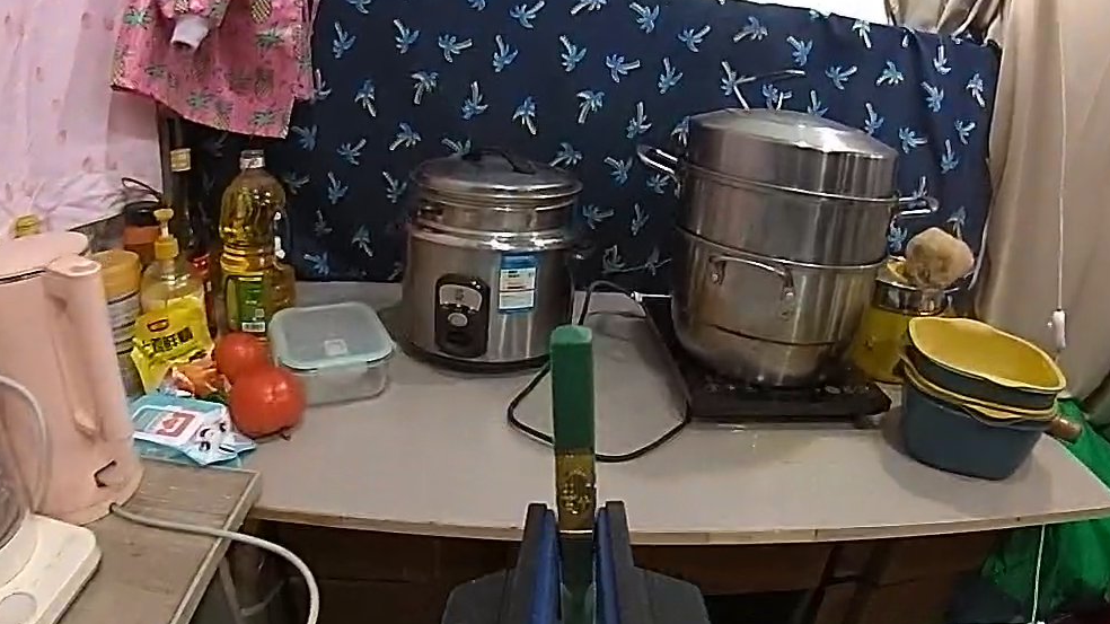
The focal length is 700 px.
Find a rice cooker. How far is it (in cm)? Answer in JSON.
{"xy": [491, 277], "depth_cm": 85.8}
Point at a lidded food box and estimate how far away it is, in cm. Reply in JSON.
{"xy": [333, 350], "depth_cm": 79.9}
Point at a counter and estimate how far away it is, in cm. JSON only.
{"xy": [745, 480], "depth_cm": 73.9}
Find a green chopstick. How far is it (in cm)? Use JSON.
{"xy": [575, 423], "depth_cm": 11.5}
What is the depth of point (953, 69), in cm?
101.1
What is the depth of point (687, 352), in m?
0.91
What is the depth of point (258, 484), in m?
0.62
